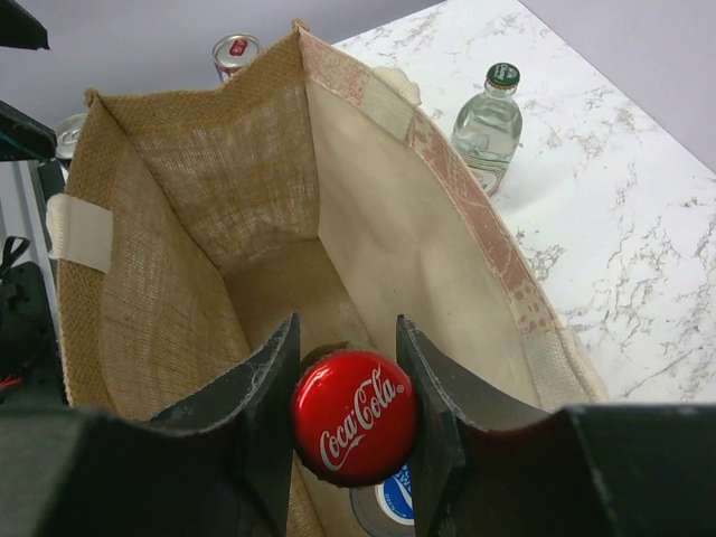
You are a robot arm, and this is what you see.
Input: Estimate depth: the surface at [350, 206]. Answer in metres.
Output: 0.377 metres
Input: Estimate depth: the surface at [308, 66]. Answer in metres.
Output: 0.282 metres
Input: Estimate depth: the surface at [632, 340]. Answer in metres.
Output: 0.433 metres
